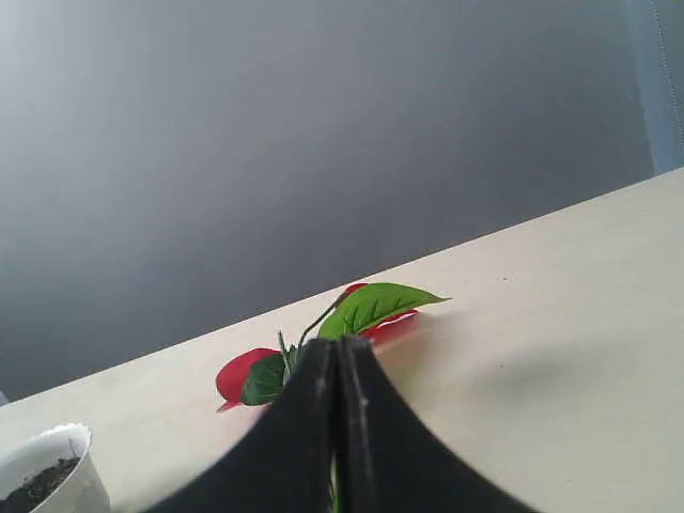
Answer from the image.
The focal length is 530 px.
The forward distance from the fingertips along the gripper's axis to the red flower at (374, 305) is 29.6 centimeters.
Lining my fingers up with the red flower at (374, 305) takes a sideways move of 3.3 centimeters to the right.
